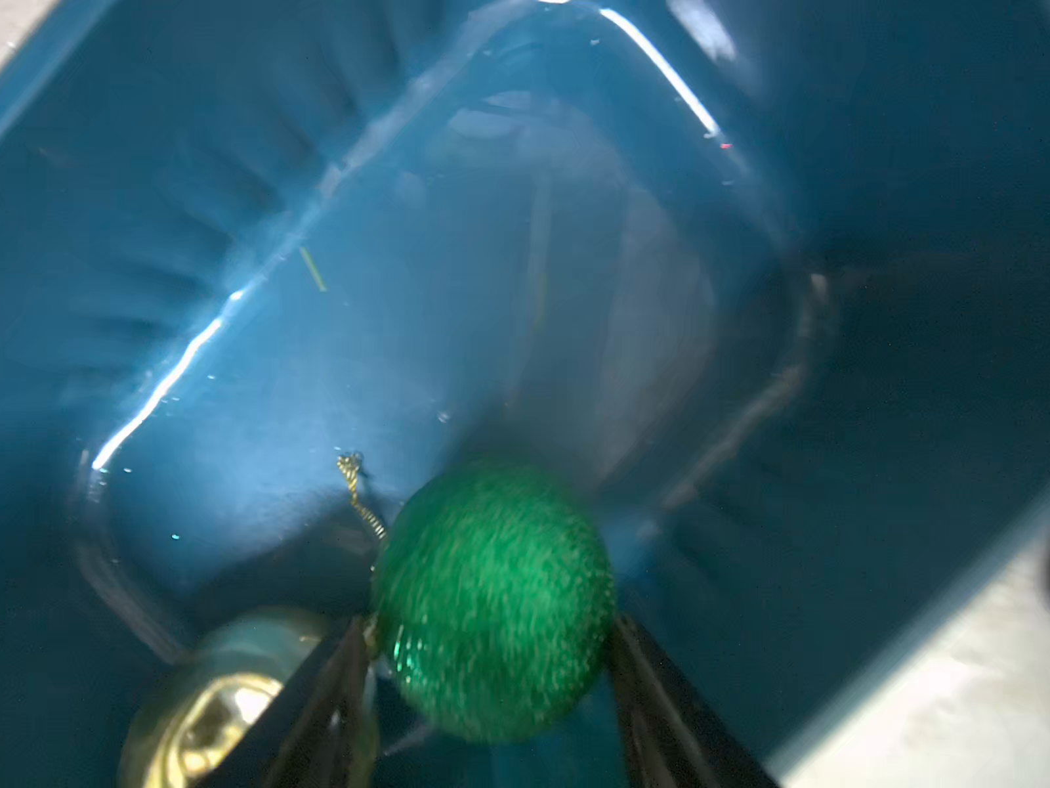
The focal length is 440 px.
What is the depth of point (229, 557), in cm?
13.7
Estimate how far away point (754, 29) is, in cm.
10.1
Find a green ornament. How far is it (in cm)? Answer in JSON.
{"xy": [495, 586], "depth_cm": 8.6}
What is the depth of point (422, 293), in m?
0.130
